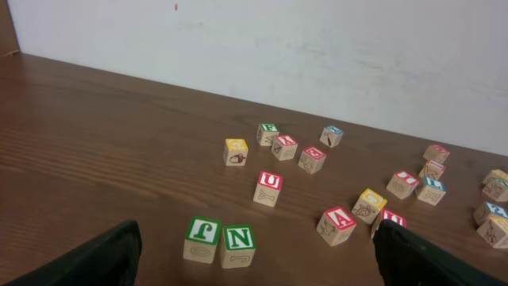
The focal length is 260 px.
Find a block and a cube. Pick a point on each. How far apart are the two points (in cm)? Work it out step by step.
Block: at (202, 237), depth ~ 24.3 cm
Cube: at (239, 242), depth ~ 24.7 cm
Offset across the image ~ 3.5 cm
Depth offset = 24.7 - 24.3 = 0.4 cm
Straight-line distance = sqrt(offset across the image**2 + depth offset**2) = sqrt(3.5**2 + 0.4**2) = 3.5 cm
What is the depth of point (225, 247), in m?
0.239
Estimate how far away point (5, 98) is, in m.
0.418
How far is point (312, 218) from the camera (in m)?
0.334
